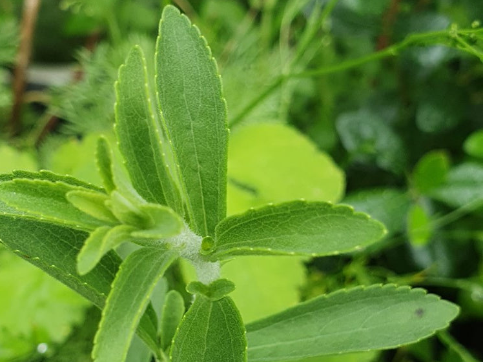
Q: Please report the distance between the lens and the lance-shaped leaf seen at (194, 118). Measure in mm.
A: around 162 mm
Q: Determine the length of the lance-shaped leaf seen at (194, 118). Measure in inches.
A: around 1.5 in
